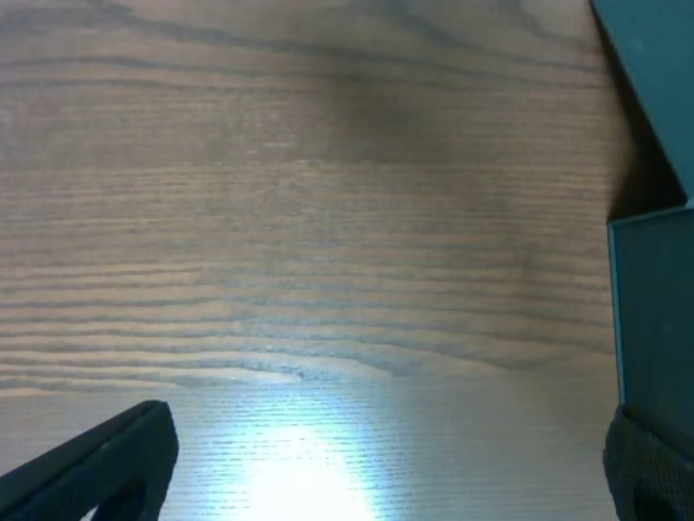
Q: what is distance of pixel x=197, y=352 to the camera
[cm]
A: 31
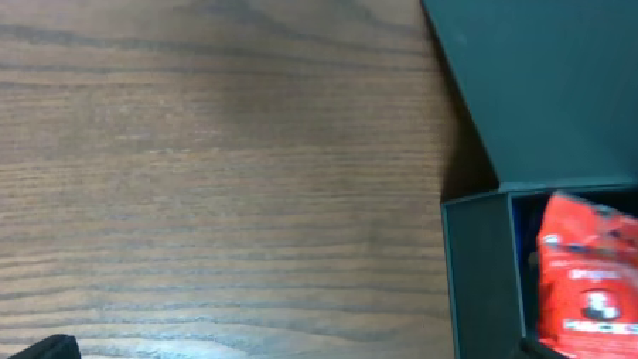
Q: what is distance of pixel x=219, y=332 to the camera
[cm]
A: 31
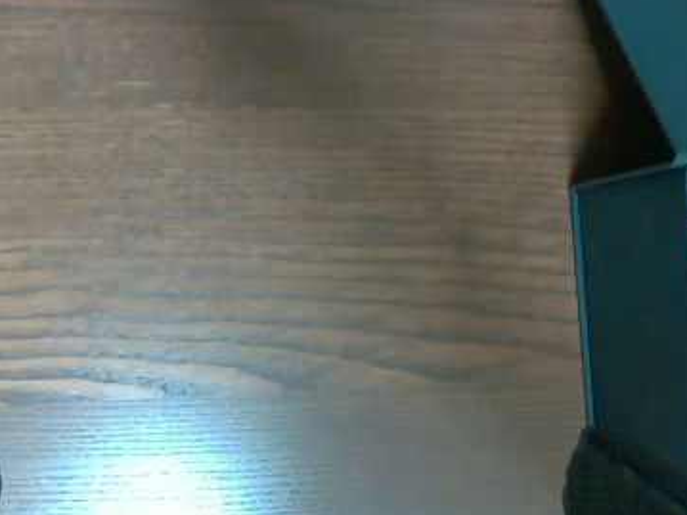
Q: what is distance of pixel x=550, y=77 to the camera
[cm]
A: 34
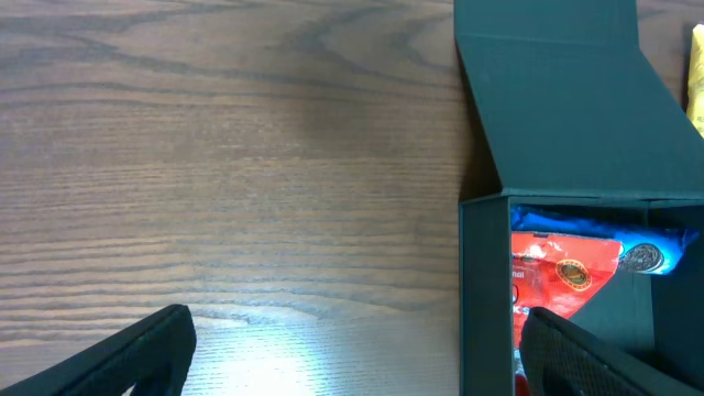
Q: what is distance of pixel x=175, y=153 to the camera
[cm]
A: 31
